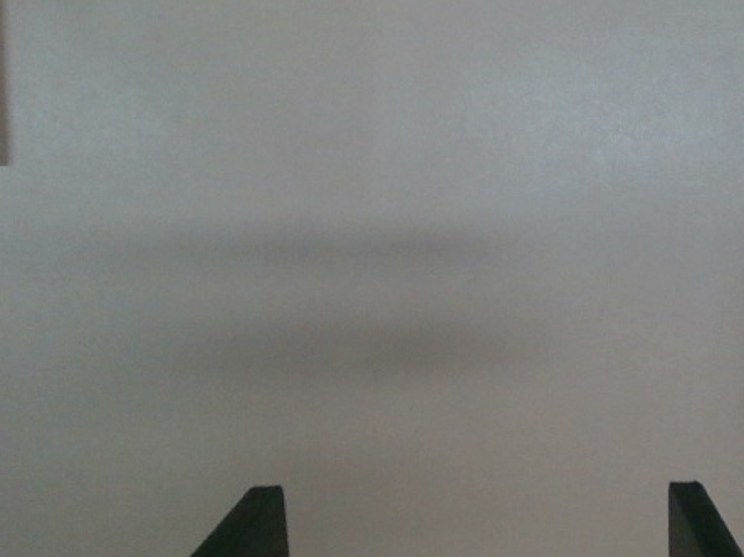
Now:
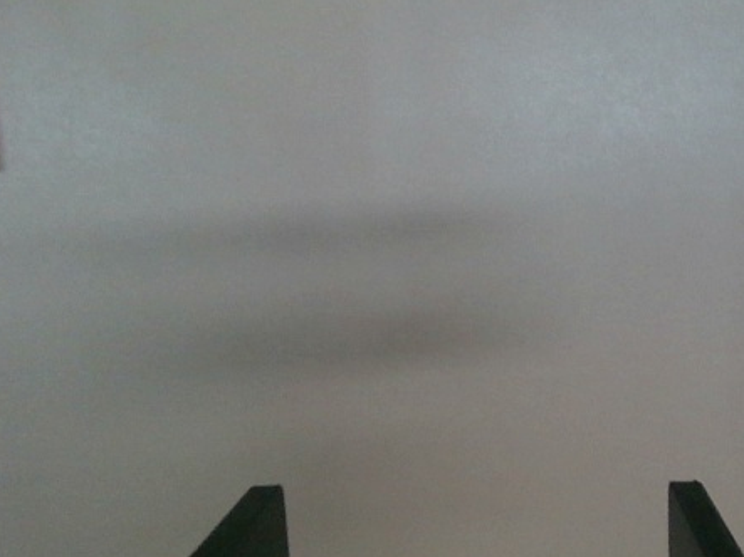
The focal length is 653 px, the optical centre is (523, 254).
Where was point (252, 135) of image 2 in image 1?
[256, 143]
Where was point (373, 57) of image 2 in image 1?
[379, 76]
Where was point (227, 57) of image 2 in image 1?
[237, 68]
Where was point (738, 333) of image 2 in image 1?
[718, 361]
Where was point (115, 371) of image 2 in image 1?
[104, 367]
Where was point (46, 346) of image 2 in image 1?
[38, 338]
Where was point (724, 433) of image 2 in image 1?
[701, 460]
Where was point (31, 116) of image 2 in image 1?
[41, 113]
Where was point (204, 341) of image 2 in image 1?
[195, 342]
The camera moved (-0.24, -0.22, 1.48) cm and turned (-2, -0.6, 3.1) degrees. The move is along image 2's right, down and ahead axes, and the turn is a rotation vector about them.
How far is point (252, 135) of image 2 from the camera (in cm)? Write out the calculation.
Match in image 1: (256, 143)
Lens distortion: small
Without the rotation = (256, 143) rotated by (2, 0.6, -3.1) degrees = (256, 134)
Disparity in x = 256 - 252 = 4 px, too small to triangulate
Estimated depth: about 54.6 cm
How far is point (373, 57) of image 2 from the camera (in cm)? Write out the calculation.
Match in image 1: (379, 76)
Lens distortion: small
Without the rotation = (379, 76) rotated by (2, 0.6, -3.1) degrees = (375, 60)
Disparity in y = 60 - 57 = 3 px, too small to triangulate
Estimated depth: about 53.8 cm
